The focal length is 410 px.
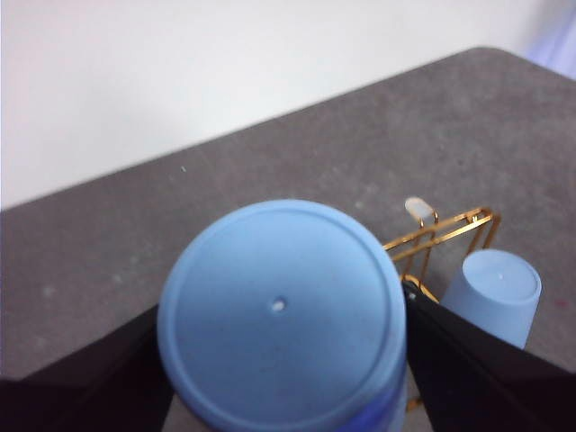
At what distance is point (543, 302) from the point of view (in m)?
0.47

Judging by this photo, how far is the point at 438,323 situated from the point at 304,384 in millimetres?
39

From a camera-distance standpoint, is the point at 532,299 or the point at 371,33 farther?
the point at 371,33

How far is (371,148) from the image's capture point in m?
0.68

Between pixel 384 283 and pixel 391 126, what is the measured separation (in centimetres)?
67.1

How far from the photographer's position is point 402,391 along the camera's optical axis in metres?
0.10

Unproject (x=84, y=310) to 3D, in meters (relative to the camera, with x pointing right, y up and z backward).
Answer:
(-0.250, -0.112, -0.488)

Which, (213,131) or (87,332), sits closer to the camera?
(87,332)

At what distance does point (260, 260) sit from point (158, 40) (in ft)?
1.88

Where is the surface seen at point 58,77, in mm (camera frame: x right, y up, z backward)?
(-311, 183, -540)

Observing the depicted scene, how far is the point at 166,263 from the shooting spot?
533 millimetres

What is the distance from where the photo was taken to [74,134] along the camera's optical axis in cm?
59.5

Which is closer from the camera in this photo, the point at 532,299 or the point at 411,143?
the point at 532,299

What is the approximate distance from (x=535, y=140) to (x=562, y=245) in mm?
228

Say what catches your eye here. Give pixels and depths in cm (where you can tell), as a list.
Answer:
- rack (440,235)
- racked cup (493,292): 30.8 cm

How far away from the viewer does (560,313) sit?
454 mm

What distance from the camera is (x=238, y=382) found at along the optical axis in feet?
0.28

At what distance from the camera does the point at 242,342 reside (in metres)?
0.09
